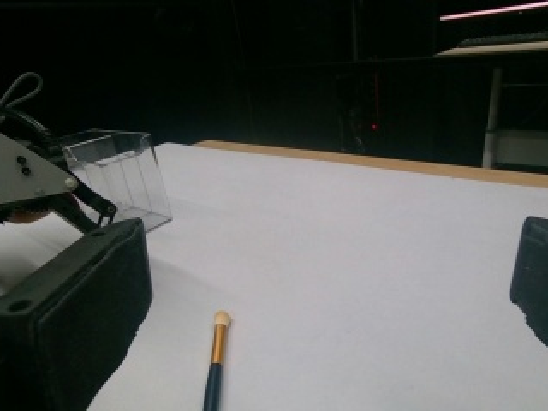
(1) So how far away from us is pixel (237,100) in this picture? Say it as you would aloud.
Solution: one hundred seventy-one centimetres
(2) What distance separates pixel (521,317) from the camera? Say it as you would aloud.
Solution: twenty-three centimetres
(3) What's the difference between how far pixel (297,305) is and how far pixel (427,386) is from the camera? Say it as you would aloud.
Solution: eight centimetres
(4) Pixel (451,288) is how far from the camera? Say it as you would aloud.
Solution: twenty-six centimetres
